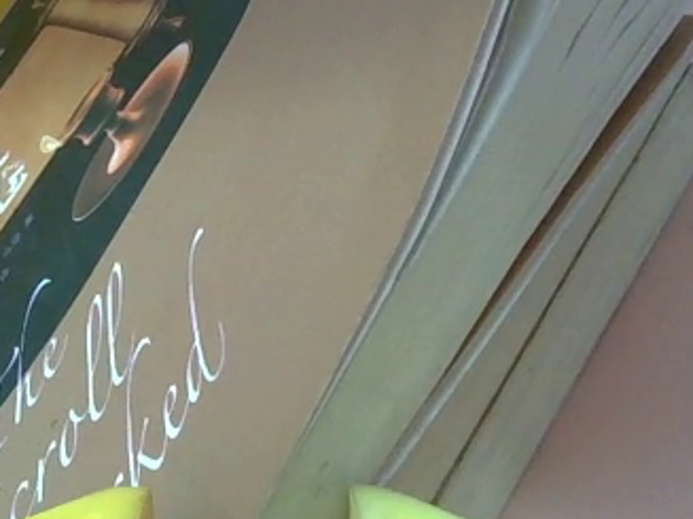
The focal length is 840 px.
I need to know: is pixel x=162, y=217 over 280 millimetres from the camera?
No.
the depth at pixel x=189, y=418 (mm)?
Approx. 99 millimetres.
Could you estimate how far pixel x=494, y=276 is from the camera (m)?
Approx. 0.102 metres.
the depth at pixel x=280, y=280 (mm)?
Approx. 101 millimetres.
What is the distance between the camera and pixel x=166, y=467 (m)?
Approx. 0.097 metres.
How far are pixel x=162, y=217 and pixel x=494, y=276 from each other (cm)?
Approx. 5.2 centimetres.
